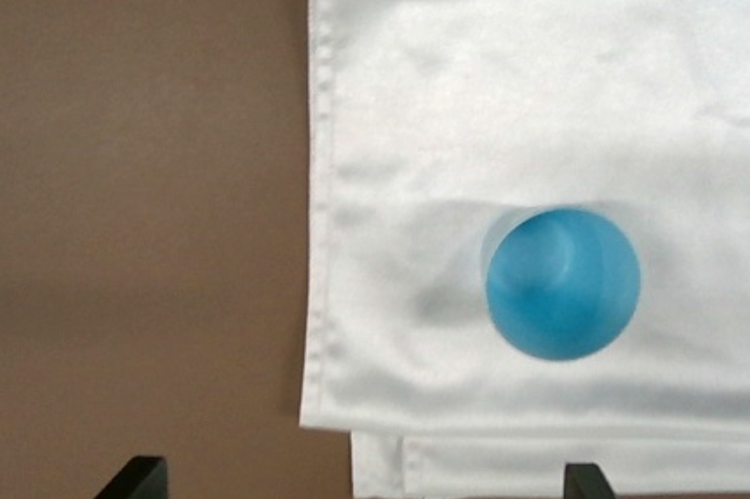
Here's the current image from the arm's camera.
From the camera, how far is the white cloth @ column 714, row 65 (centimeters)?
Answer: 38.9 cm, roughly.
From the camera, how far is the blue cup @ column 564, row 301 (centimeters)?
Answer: 32.8 cm, roughly.
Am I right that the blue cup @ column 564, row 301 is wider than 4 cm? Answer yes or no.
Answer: yes
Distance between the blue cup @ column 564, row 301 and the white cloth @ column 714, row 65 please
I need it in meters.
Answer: About 0.177 m apart.
